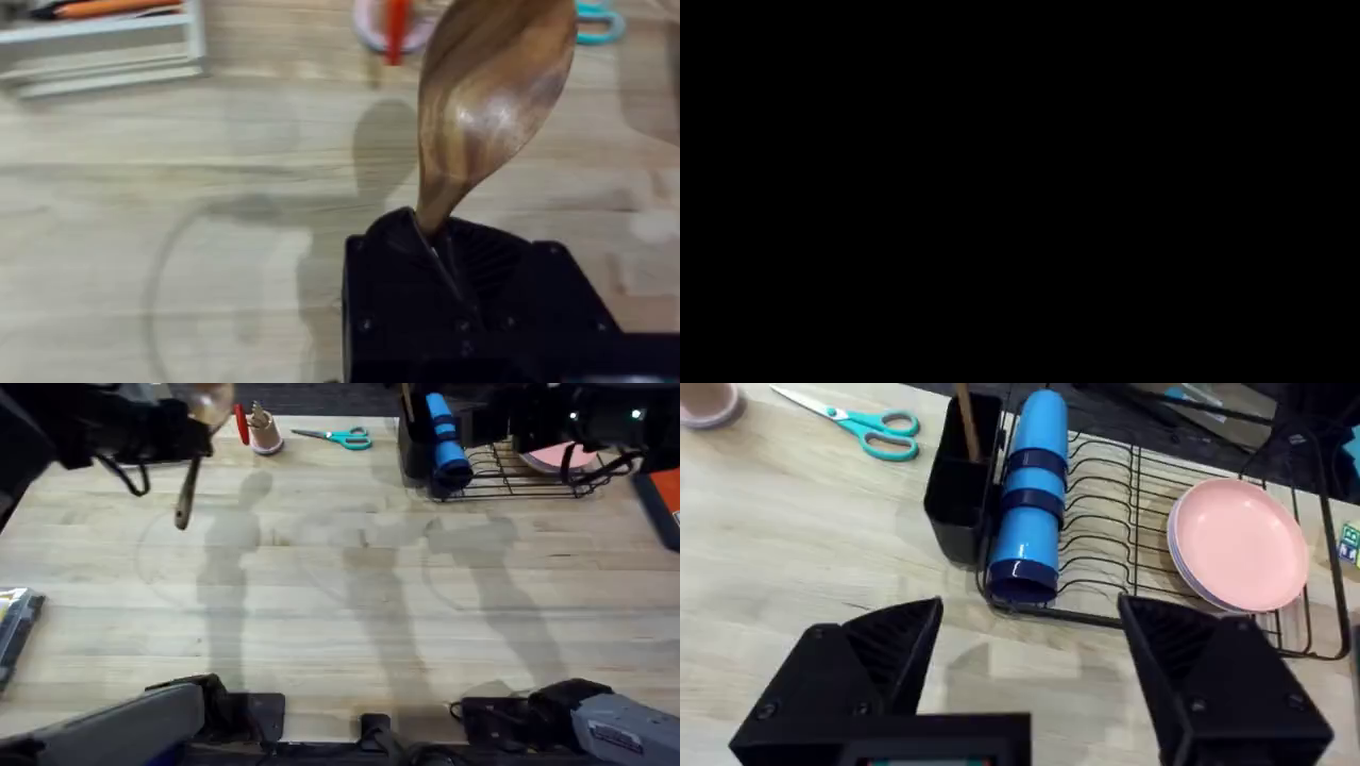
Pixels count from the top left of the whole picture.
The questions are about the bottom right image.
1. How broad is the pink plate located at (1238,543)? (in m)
About 0.176 m, judging by the image.
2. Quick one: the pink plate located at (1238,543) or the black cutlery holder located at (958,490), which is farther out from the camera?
The pink plate is farther.
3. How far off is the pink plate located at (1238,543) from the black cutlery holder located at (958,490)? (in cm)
It comes to 35.7 cm.
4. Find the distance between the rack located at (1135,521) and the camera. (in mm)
It's about 523 mm away.
